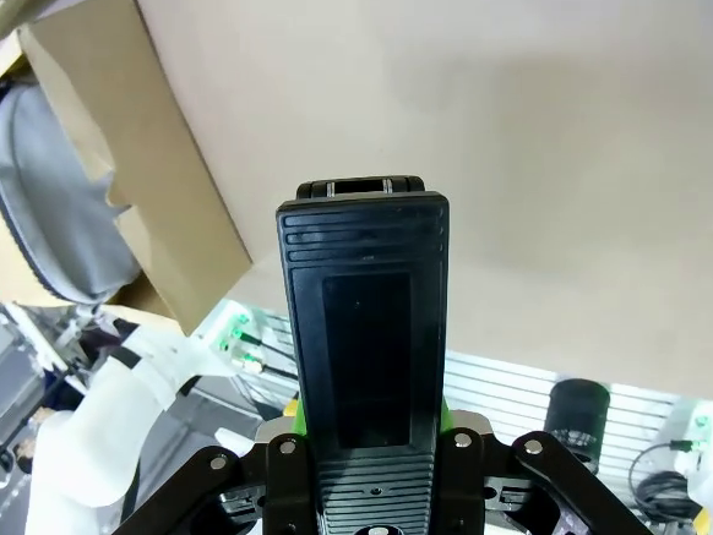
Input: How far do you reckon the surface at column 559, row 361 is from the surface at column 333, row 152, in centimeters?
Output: 20.1 cm
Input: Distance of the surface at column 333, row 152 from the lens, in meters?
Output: 0.254 m
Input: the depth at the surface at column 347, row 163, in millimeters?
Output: 255 mm
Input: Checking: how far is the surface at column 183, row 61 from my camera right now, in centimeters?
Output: 25.3 cm
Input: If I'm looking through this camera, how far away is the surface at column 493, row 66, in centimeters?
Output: 18.2 cm
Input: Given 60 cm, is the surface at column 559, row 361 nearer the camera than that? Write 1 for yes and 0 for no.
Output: 1
